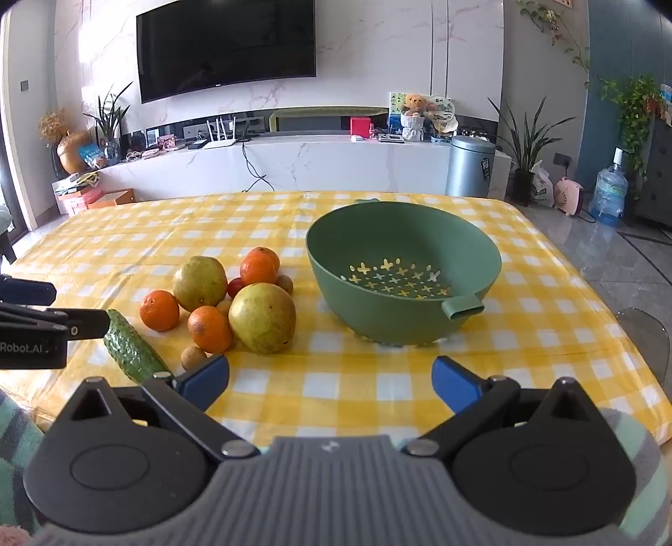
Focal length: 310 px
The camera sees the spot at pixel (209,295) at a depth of 31 centimetres.
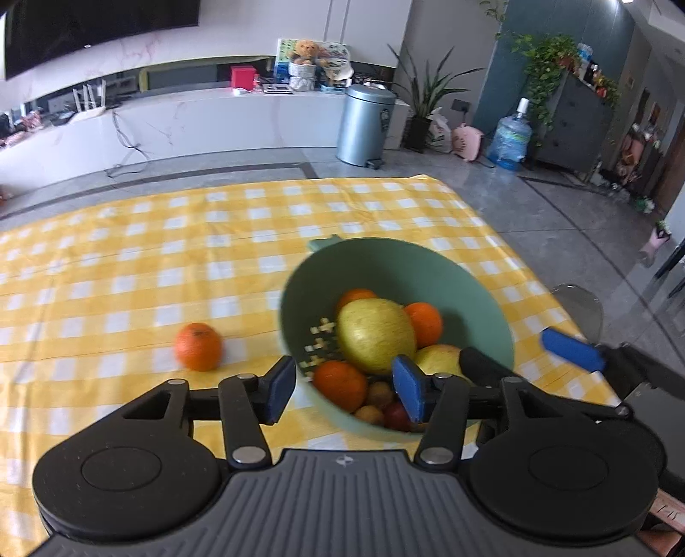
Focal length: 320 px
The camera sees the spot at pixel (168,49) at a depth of 115 centimetres.
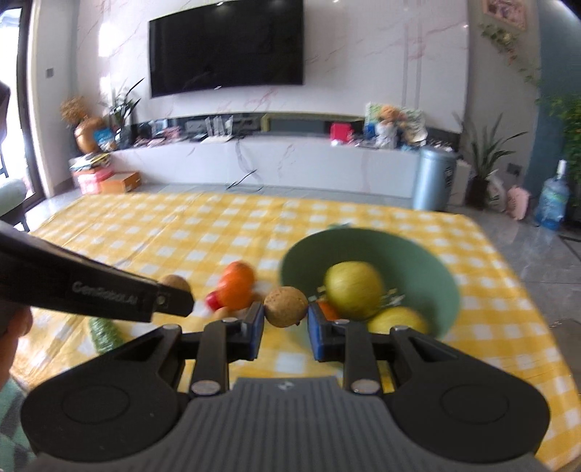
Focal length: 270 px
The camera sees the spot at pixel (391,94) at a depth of 161 centimetres.
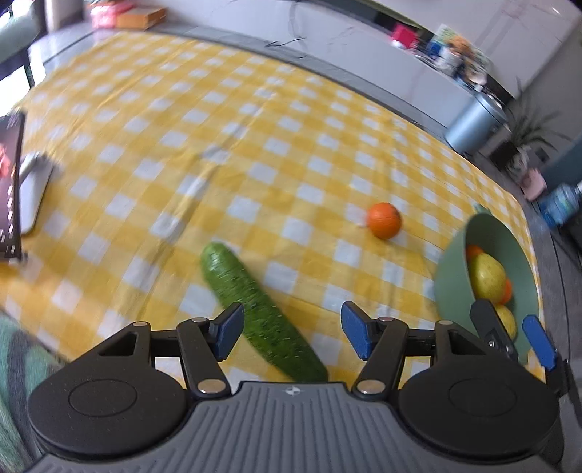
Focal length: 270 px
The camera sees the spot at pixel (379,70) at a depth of 135 centimetres.
